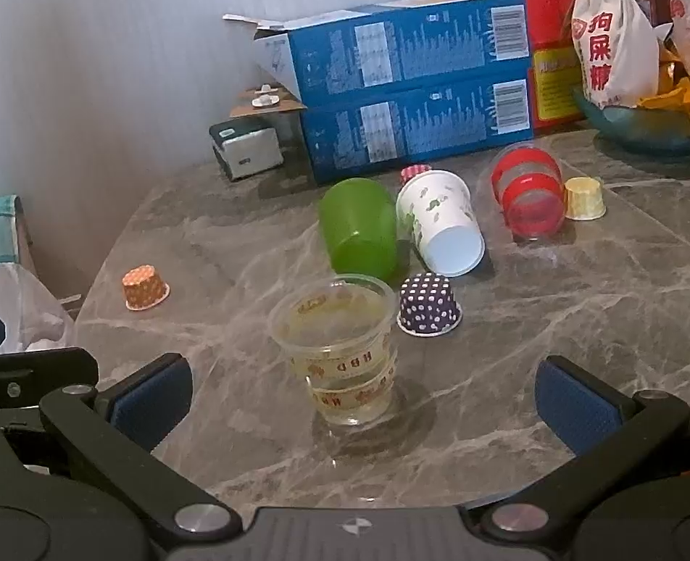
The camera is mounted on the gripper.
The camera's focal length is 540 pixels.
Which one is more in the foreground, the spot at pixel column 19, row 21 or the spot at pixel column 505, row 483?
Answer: spot at pixel column 505, row 483
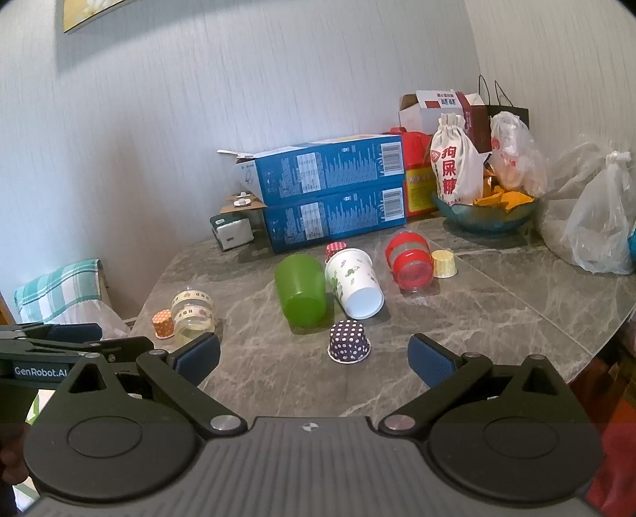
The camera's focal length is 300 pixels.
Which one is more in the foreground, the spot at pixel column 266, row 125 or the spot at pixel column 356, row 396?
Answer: spot at pixel column 356, row 396
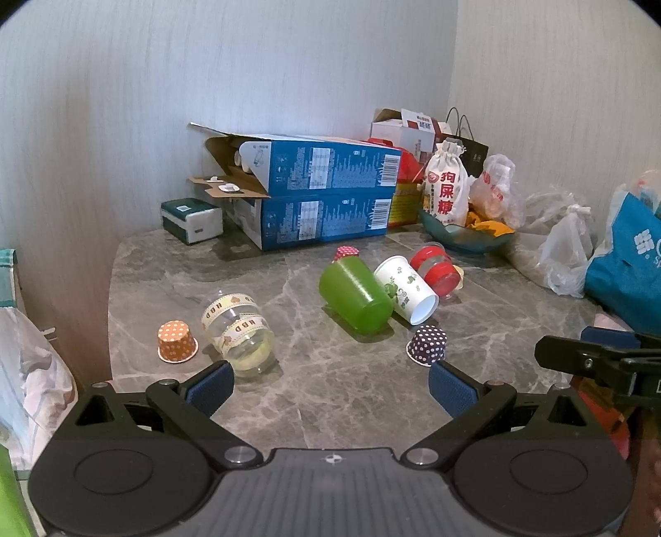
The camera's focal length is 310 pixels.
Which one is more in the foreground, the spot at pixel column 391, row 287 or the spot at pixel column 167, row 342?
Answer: spot at pixel column 167, row 342
